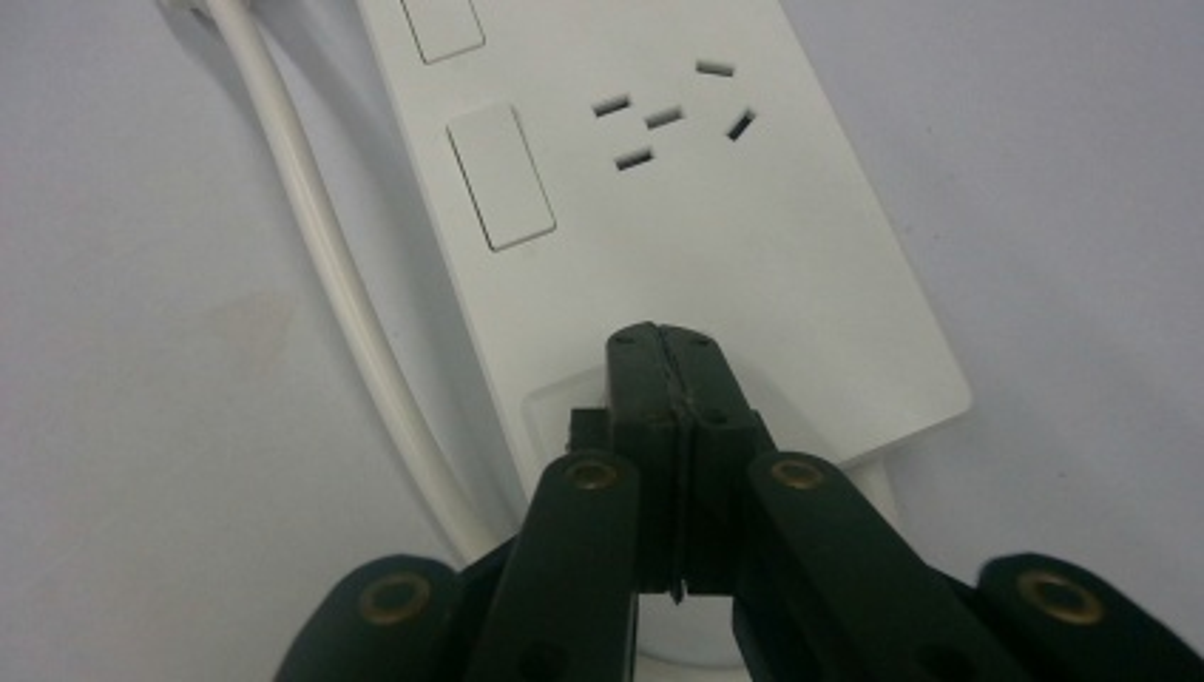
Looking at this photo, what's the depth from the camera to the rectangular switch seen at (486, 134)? 4.9 inches.
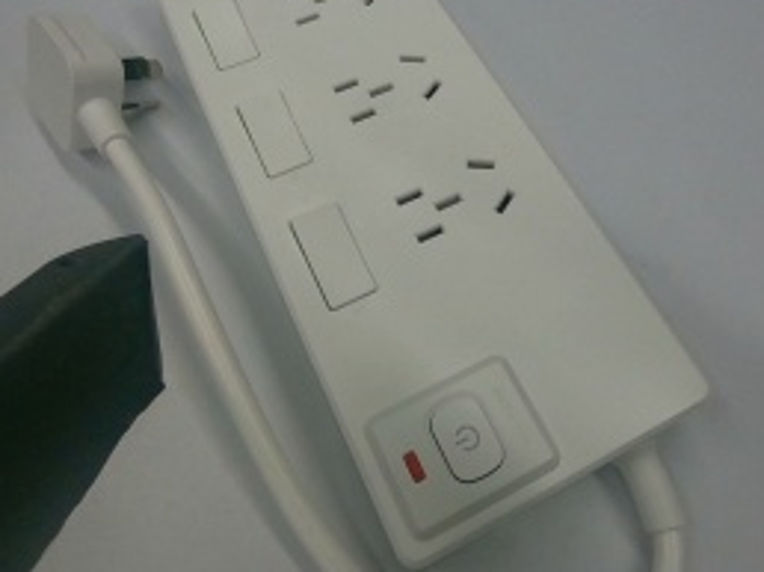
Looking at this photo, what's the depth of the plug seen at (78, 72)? 7.4 inches.
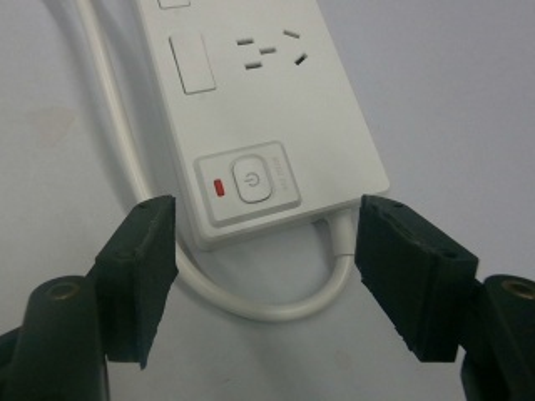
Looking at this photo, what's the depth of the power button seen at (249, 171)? 5.7 inches.
